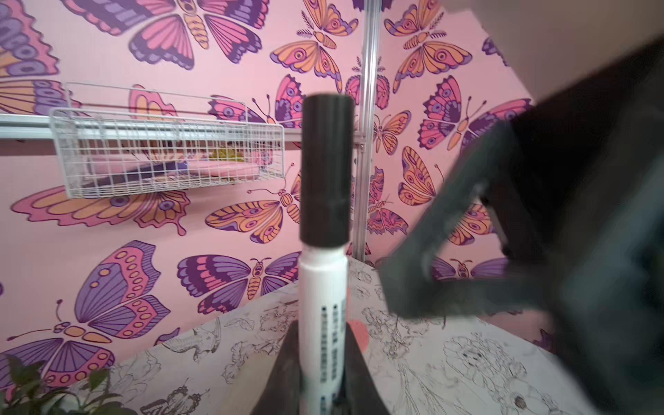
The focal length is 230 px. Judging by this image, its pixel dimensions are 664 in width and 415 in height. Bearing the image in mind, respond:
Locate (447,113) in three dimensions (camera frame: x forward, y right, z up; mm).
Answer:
(590, 327, 211)

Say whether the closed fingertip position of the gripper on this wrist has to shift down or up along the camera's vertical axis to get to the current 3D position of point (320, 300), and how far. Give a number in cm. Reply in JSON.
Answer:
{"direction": "up", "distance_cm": 2.7}

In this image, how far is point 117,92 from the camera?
0.384 m

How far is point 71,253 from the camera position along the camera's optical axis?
379 mm

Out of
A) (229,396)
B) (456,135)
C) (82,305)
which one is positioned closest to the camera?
(229,396)

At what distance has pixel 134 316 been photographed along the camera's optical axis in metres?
0.447

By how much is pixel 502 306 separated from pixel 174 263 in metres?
0.547

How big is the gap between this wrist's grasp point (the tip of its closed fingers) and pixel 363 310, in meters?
0.532

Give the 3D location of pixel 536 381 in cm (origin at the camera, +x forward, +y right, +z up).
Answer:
(40.8, 38.2, -29.3)

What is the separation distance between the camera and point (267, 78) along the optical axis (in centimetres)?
54.9

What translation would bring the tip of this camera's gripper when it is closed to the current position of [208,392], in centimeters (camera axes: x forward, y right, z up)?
(28.6, -17.9, -23.9)

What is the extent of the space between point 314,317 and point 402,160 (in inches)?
27.71

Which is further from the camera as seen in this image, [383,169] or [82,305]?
[383,169]

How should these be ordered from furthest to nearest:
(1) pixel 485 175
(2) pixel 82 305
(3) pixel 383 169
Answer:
(3) pixel 383 169 → (2) pixel 82 305 → (1) pixel 485 175

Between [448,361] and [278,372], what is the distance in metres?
0.520

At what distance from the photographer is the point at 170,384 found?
1.284 feet

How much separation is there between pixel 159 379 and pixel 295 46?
2.313 ft

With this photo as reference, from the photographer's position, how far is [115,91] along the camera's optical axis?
0.383 meters

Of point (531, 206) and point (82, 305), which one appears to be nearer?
point (531, 206)

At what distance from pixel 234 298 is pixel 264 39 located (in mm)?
577

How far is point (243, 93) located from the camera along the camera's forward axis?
20.44 inches

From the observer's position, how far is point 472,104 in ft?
1.798

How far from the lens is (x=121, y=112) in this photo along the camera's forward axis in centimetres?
36.0

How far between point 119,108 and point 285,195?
0.366 metres

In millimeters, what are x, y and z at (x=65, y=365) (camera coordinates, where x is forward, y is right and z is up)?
(392, -426, -258)

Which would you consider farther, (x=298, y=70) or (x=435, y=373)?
(x=298, y=70)

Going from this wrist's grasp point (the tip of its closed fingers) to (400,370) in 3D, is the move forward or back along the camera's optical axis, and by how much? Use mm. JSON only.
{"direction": "forward", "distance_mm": 329}
